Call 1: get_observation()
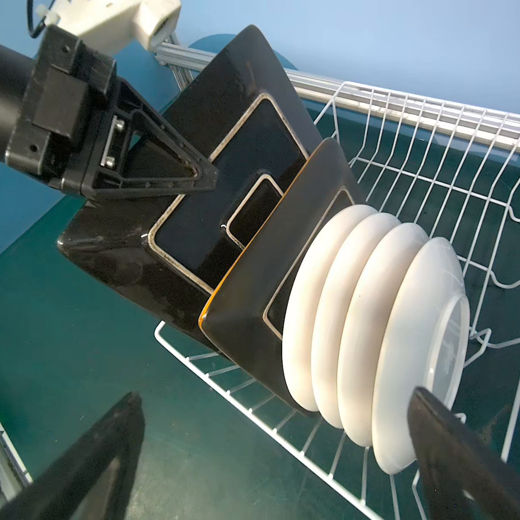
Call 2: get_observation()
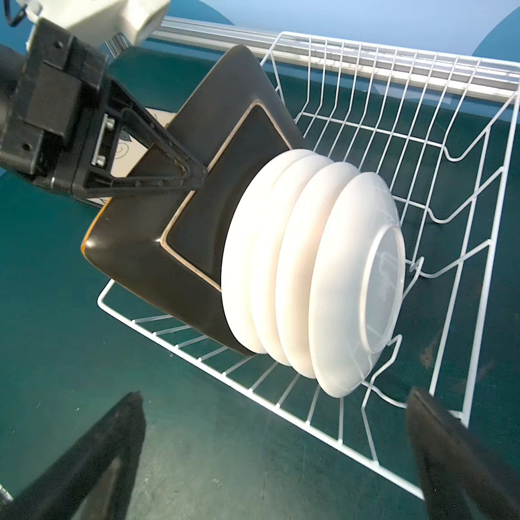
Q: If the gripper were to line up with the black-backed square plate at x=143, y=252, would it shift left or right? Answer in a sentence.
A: The lateral correction needed for the black-backed square plate at x=143, y=252 is to the left.
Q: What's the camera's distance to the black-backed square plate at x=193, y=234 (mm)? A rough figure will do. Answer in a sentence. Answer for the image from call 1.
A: The estimated depth of the black-backed square plate at x=193, y=234 from the camera is 215 mm.
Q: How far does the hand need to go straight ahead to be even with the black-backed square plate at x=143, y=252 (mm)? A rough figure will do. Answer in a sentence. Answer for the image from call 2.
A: Ignoring sideways offset, the black-backed square plate at x=143, y=252 is ahead of the fingertips along the tool axis by 112 mm.
